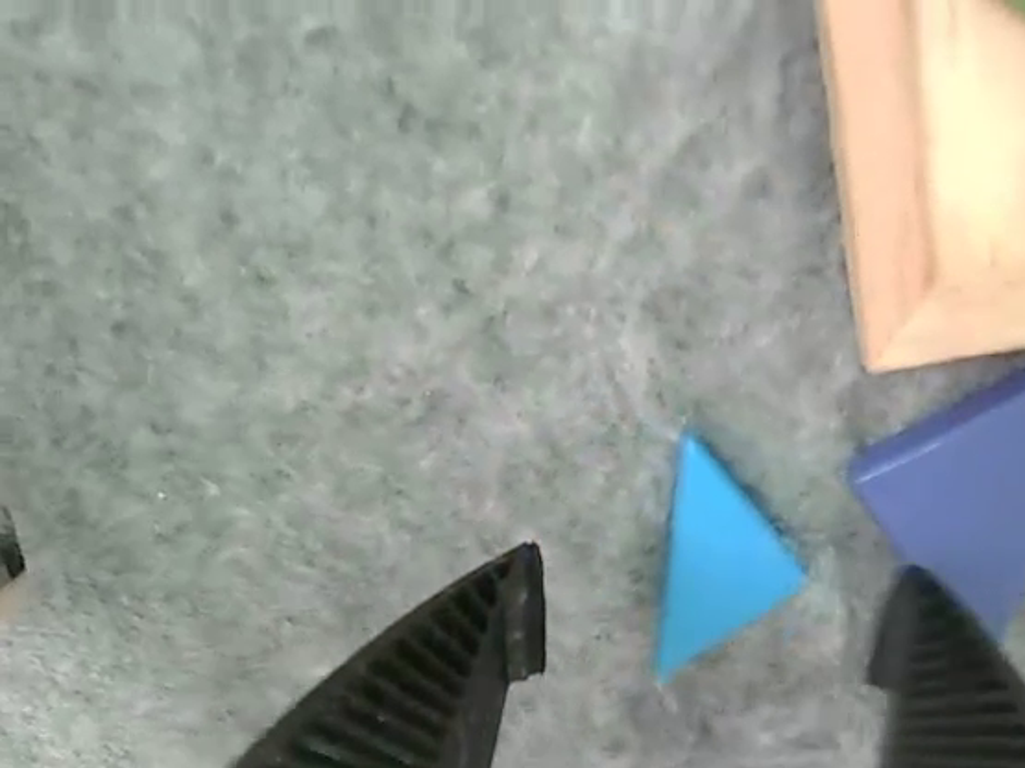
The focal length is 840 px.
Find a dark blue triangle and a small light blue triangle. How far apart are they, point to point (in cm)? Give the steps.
Dark blue triangle: pixel (998, 473), depth ≈ 13.9 cm
Small light blue triangle: pixel (721, 556), depth ≈ 14.8 cm
Gap across the image ≈ 4.6 cm
Depth gap = 14.8 − 13.9 = 0.9 cm
Total distance = √(gap across the image² + depth gap²) = √(4.6² + 0.9²) = 4.7 cm
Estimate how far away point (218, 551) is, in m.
0.17
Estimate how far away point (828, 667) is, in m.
0.17
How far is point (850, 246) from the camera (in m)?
0.12
